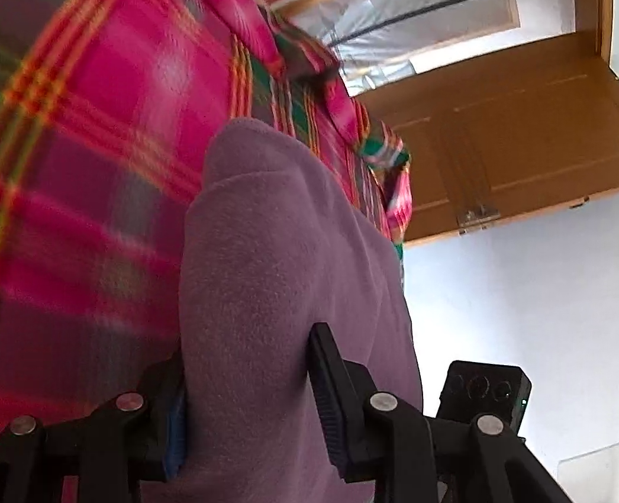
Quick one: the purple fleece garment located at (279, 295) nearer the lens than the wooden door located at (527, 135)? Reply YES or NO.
YES
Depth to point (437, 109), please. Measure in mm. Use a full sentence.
From the lens, point (437, 109) is about 1678mm away.
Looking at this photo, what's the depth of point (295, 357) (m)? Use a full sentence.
In this image, the depth of point (295, 357) is roughly 0.115m.
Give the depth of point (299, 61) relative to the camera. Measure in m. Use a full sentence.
The camera sees point (299, 61) at a depth of 0.348m.
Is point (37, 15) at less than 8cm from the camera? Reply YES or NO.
NO
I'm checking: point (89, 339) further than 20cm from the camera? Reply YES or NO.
NO
